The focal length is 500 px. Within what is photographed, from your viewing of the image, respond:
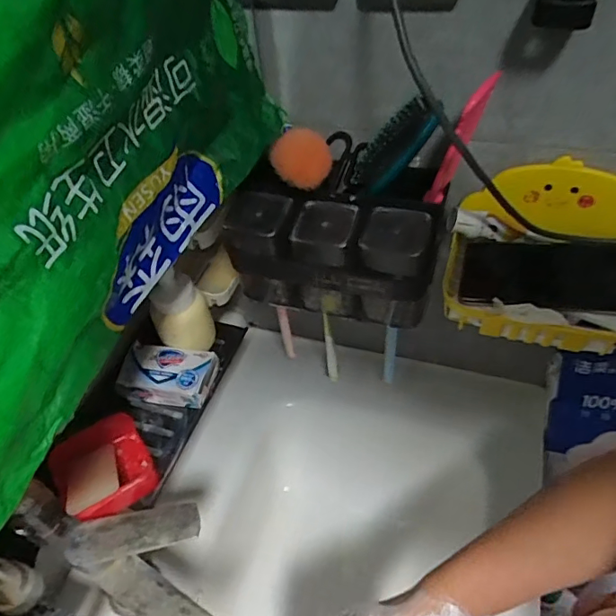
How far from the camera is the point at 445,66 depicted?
0.49 metres

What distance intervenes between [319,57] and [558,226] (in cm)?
30.6

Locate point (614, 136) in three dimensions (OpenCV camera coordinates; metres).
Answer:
(0.287, -0.161, 0.469)

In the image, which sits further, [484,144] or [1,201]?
[484,144]

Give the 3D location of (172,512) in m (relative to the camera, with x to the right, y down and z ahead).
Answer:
(-0.126, 0.191, 0.468)

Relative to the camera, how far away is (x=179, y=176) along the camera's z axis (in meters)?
0.39

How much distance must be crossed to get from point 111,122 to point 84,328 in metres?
0.12

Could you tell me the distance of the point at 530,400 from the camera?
719 millimetres

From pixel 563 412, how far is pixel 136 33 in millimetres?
604

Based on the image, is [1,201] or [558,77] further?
[558,77]

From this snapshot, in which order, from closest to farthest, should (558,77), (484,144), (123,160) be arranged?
(123,160) → (558,77) → (484,144)

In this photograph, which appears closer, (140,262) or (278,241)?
(140,262)

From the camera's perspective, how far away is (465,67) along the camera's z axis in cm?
49.2

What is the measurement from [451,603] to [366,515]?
0.32 m

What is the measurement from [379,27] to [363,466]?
567 mm

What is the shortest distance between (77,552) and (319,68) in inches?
20.07

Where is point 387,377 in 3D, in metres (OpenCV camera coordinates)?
(0.107, 0.094, 0.675)

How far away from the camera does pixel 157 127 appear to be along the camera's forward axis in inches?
13.99

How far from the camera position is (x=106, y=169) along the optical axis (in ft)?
1.02

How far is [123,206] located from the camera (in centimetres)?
32.1

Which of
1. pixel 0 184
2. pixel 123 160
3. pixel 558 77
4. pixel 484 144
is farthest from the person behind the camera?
pixel 484 144

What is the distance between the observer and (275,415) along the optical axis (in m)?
0.75

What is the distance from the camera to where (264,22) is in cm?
46.6
